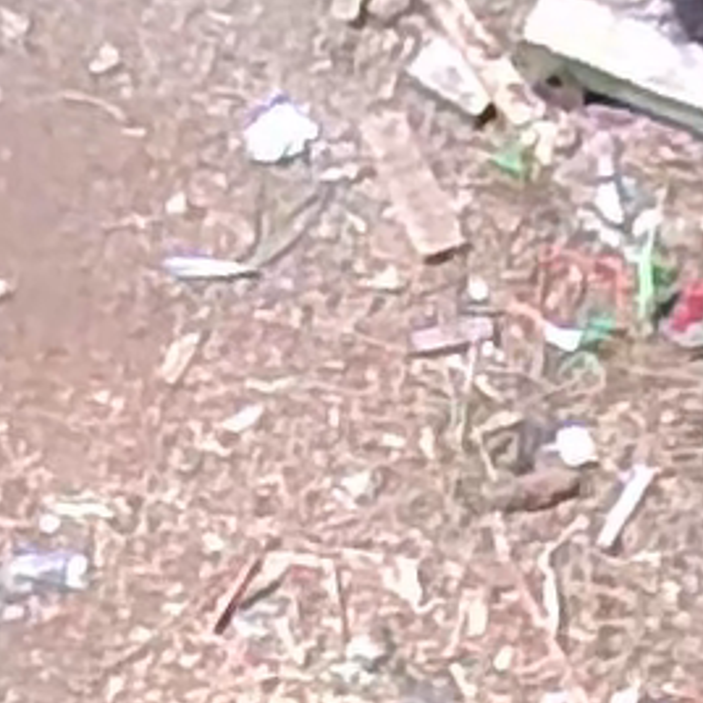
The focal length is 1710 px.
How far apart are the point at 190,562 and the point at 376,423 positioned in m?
0.166

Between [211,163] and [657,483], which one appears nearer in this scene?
[657,483]

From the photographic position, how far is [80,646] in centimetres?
120.0

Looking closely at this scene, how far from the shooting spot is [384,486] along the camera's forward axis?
1.226m

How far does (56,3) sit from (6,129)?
11.8cm

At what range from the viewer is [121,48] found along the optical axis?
1.421 metres

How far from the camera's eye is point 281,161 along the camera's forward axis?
4.467ft

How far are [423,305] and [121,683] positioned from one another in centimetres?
35.3

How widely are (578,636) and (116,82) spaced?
0.587 meters

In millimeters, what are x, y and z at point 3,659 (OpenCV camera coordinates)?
(-239, 213, 1198)

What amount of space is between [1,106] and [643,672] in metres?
0.686

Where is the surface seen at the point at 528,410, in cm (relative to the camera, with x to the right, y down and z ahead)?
(12.6, 4.2, 122.6)

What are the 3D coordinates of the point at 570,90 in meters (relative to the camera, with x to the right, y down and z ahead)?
(0.170, -0.201, 1.348)

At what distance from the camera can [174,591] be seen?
1.212 metres

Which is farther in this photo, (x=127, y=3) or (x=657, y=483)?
(x=127, y=3)

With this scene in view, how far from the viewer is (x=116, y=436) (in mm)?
1271

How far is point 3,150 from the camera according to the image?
1.396 meters

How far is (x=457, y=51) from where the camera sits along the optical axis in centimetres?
138.1

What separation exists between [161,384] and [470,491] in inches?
9.70

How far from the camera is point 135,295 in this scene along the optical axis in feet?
4.348
